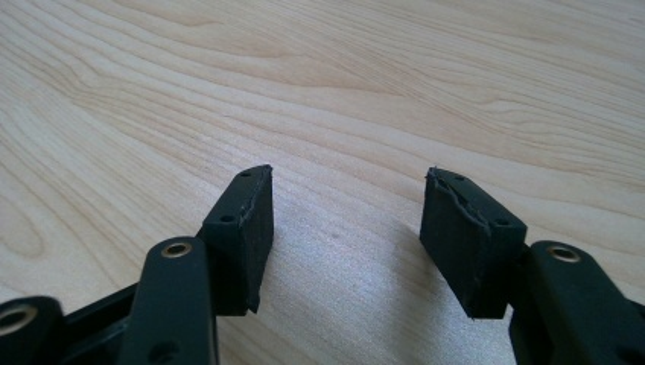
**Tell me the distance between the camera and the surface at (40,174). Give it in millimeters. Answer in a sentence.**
It's about 117mm away.

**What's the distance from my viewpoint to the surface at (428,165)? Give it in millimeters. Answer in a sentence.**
The depth is 128mm.

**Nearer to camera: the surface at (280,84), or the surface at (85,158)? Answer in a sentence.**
It looks like the surface at (85,158) is nearer.

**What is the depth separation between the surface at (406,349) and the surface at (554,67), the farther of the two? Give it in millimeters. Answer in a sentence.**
My estimate is 82mm.

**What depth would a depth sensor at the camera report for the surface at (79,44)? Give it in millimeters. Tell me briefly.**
Maybe 163mm.

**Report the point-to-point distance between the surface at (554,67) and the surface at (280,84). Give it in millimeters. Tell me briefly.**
Around 143mm.

